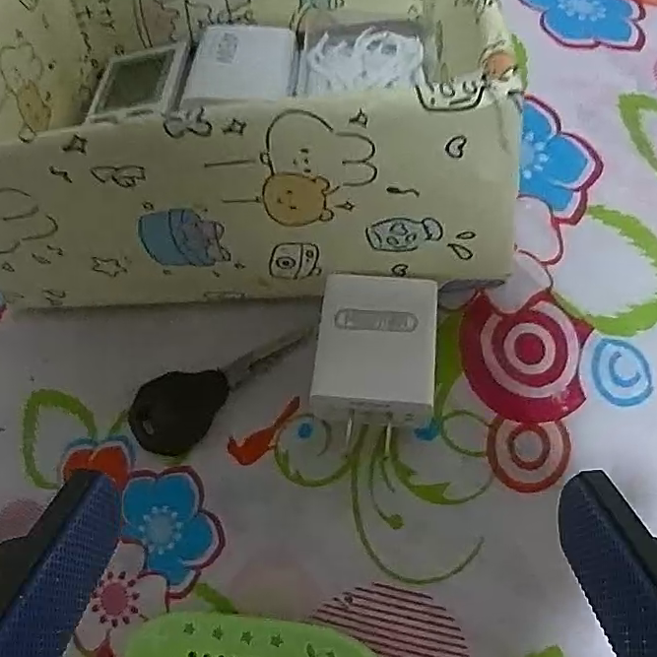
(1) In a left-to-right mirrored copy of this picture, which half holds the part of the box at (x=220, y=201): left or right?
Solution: right
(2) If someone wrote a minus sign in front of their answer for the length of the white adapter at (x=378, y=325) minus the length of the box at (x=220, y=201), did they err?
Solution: no
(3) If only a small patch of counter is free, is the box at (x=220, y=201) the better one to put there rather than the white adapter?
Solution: no
